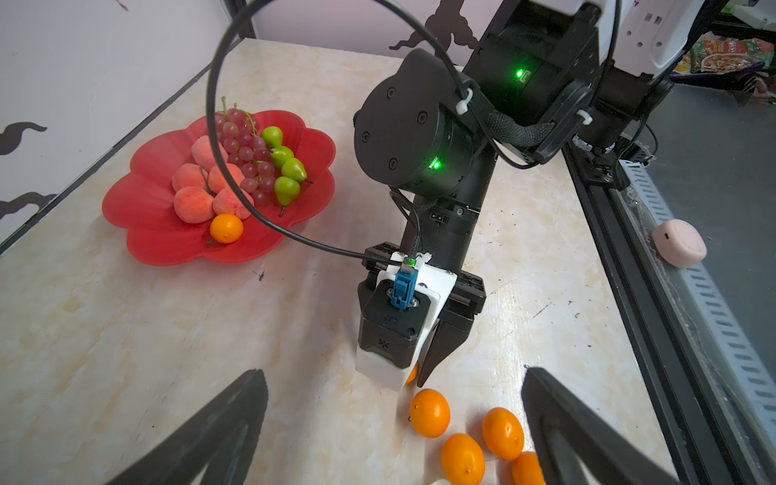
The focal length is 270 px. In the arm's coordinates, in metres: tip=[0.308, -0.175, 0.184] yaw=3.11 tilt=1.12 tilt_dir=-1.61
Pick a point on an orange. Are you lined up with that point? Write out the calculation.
Orange: pixel (462, 452)
Going straight down, the gripper lands at: (388, 425)
Offset right in the image ≈ 0.057 m
Offset up in the image ≈ -0.017 m
Image right, in the arm's axes = (cos(yaw), sin(yaw)) = (cos(3.11), sin(3.11)) = (-1.000, 0.032)
Image up, in the arm's axes = (-sin(yaw), cos(yaw)) = (-0.032, -1.000)
Move = offset right × image right + offset up × image up = 0.057 × (-1.000, 0.032) + (-0.017) × (-0.032, -1.000) = (-0.056, 0.019) m
New position = tip + move = (0.308, -0.175) + (-0.056, 0.019) = (0.252, -0.156) m
Distance to move = √((-0.056)² + 0.019²) = 0.059 m
Lined up (within 0.02 m)? 0.059 ≥ 0.02, so no
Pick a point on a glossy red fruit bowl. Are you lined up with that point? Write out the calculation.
Glossy red fruit bowl: pixel (165, 241)
Going straight down, the gripper lands at: (388, 425)
Offset right in the image ≈ -0.241 m
Offset up in the image ≈ 0.154 m
Image right, in the arm's axes = (cos(yaw), sin(yaw)) = (cos(3.11), sin(3.11)) = (-1.000, 0.032)
Image up, in the arm's axes = (-sin(yaw), cos(yaw)) = (-0.032, -1.000)
Move = offset right × image right + offset up × image up = -0.241 × (-1.000, 0.032) + 0.154 × (-0.032, -1.000) = (0.236, -0.162) m
New position = tip + move = (0.308, -0.175) + (0.236, -0.162) = (0.544, -0.337) m
Distance to move = √(0.236² + (-0.162)²) = 0.286 m
Lined up (within 0.02 m)? 0.286 ≥ 0.02, so no
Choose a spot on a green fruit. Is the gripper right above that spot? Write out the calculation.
Green fruit: pixel (273, 135)
Going straight down, the gripper lands at: (388, 425)
Offset right in the image ≈ -0.163 m
Offset up in the image ≈ 0.319 m
Image right, in the arm's axes = (cos(yaw), sin(yaw)) = (cos(3.11), sin(3.11)) = (-1.000, 0.032)
Image up, in the arm's axes = (-sin(yaw), cos(yaw)) = (-0.032, -1.000)
Move = offset right × image right + offset up × image up = -0.163 × (-1.000, 0.032) + 0.319 × (-0.032, -1.000) = (0.153, -0.324) m
New position = tip + move = (0.308, -0.175) + (0.153, -0.324) = (0.461, -0.499) m
Distance to move = √(0.153² + (-0.324)²) = 0.358 m
Lined up (within 0.02 m)? 0.358 ≥ 0.02, so no
